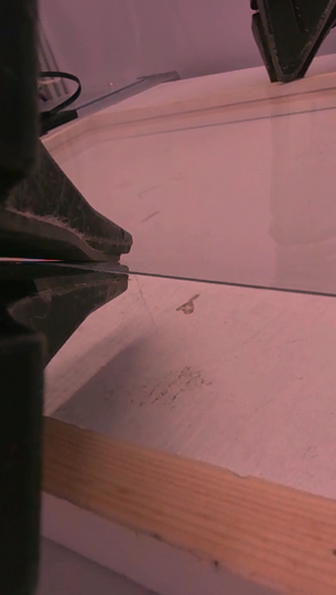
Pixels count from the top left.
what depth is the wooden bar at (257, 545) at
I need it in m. 0.072
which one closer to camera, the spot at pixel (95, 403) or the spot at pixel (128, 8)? spot at pixel (95, 403)
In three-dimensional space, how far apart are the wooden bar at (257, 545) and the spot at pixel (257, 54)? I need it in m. 0.650
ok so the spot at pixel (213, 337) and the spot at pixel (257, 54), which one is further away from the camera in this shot spot at pixel (257, 54)
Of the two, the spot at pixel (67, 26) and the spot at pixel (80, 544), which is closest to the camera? spot at pixel (80, 544)
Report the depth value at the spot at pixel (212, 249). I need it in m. 0.196
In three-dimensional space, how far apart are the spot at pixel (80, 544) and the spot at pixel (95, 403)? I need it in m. 0.045
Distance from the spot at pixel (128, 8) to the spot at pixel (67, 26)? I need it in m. 0.148
